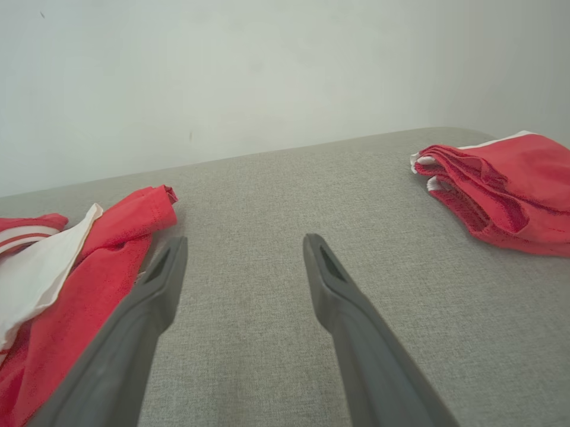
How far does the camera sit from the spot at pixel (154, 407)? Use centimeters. About 15.4 cm
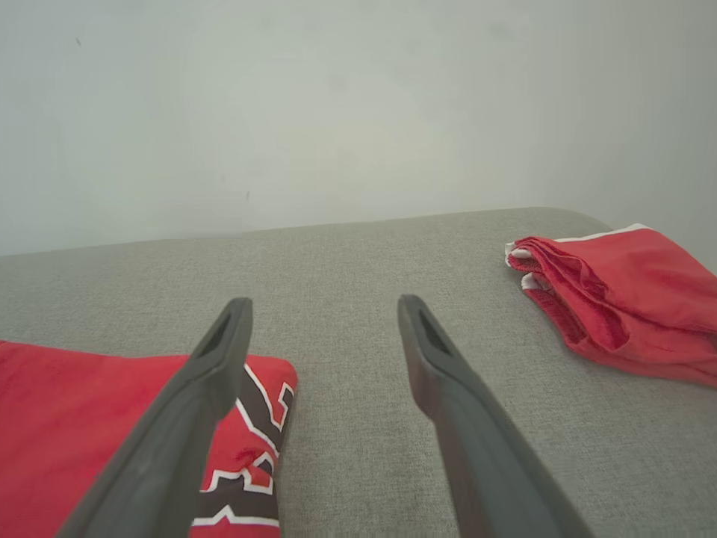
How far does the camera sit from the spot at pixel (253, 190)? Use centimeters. About 61.5 cm
